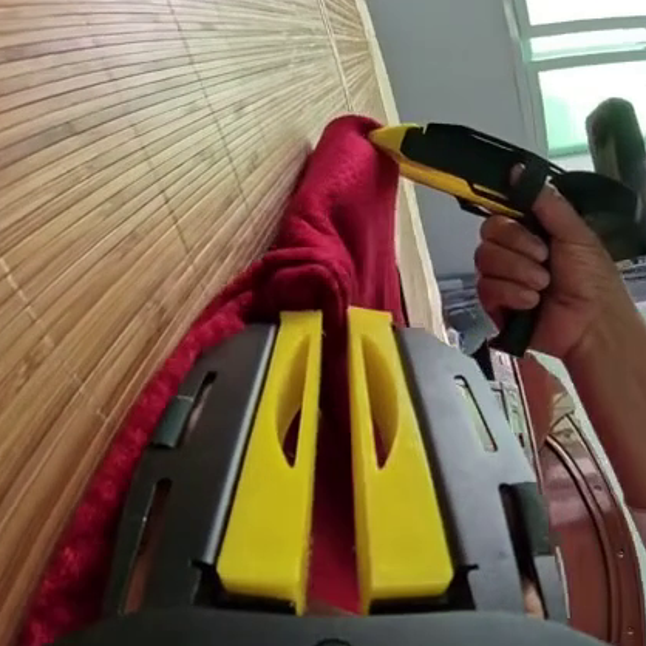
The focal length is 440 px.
In the comparison between the spot at (530, 95) and the spot at (479, 578), the closer to the camera is the spot at (479, 578).
Between the spot at (450, 234) and the spot at (45, 577), the nearer to the camera turns out to be the spot at (45, 577).
The direct distance between the spot at (563, 27) and the spot at (450, 234) works out to 1.41 metres.
The image puts the spot at (492, 23) at a depth of 1.82 metres.
The distance of the spot at (461, 65) from the spot at (492, 23) is about 0.28 metres.
The spot at (461, 65) appears at a camera distance of 1.98 metres.
Looking through the camera, the spot at (563, 27) is about 1.83 metres away.
